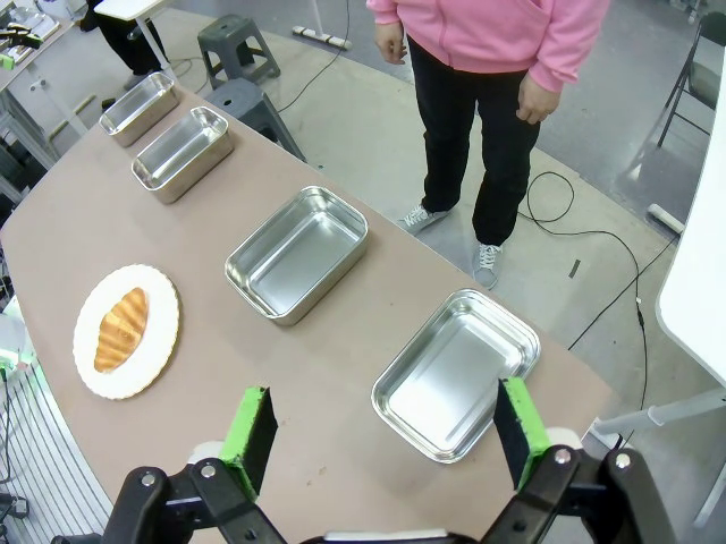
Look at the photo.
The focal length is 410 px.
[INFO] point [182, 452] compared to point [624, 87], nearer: point [182, 452]
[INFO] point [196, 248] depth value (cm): 62.3
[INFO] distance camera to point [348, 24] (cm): 239.4
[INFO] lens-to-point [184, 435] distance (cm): 49.6
